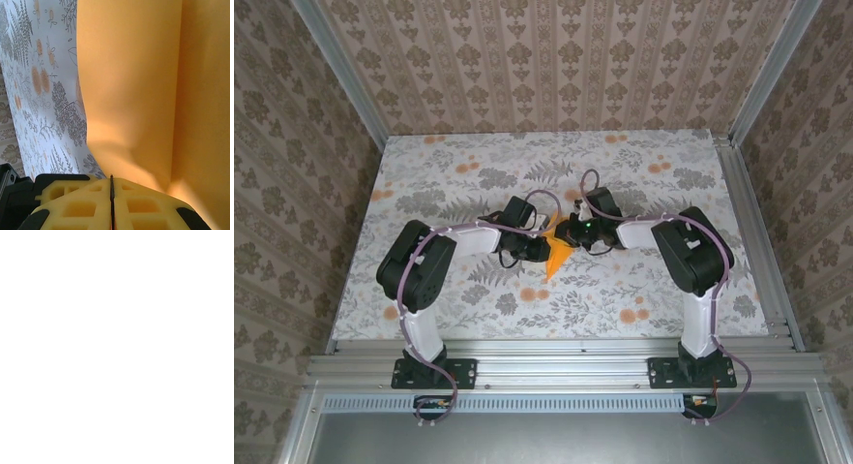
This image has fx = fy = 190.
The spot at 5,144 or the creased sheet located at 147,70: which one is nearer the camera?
creased sheet located at 147,70
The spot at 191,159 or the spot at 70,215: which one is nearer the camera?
spot at 70,215
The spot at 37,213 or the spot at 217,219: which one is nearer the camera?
spot at 37,213
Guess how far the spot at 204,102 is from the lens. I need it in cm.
7.5
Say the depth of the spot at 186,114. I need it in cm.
8.3
